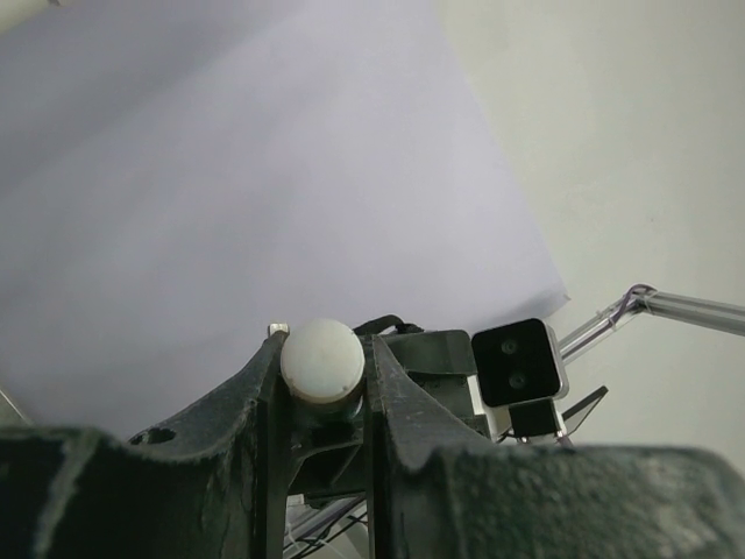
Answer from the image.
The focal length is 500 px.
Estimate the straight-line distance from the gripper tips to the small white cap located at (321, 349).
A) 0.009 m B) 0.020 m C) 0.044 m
C
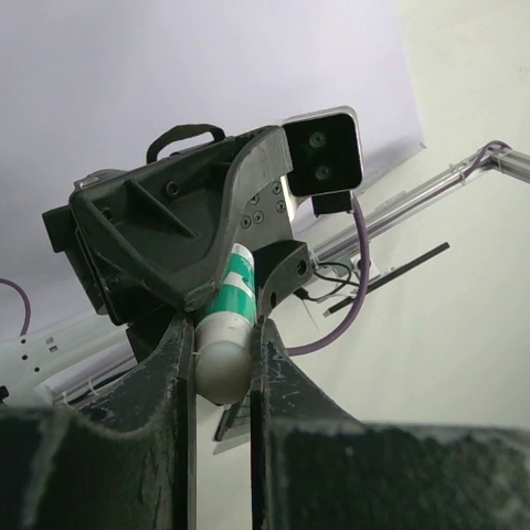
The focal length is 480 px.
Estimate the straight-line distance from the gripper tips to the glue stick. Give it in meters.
0.017 m.
